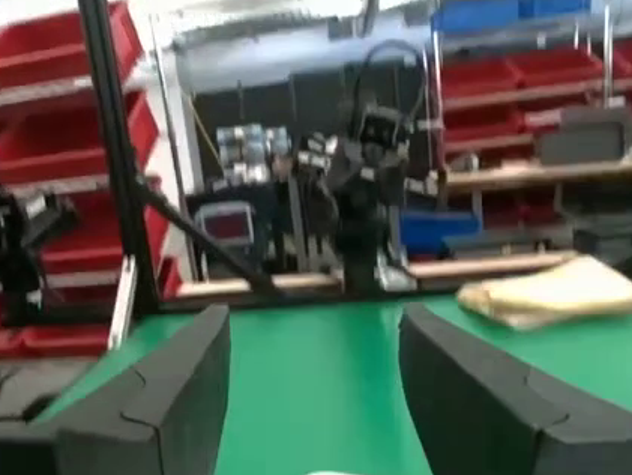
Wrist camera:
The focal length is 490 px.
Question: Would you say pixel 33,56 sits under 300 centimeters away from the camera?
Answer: yep

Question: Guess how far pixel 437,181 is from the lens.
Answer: 60.7 centimeters

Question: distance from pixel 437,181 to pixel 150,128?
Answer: 149.1 centimeters

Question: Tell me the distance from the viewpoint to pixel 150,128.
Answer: 182.5 centimeters

